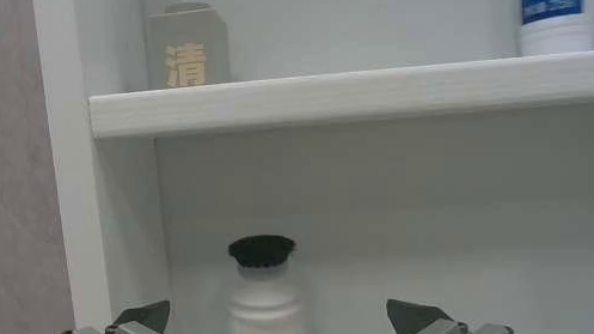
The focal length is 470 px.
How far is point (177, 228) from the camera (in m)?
0.299
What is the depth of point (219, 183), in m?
0.295
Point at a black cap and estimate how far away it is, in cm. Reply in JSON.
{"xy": [262, 251], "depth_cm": 25.0}
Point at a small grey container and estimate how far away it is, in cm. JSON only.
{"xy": [190, 44], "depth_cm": 22.6}
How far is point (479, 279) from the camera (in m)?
0.289
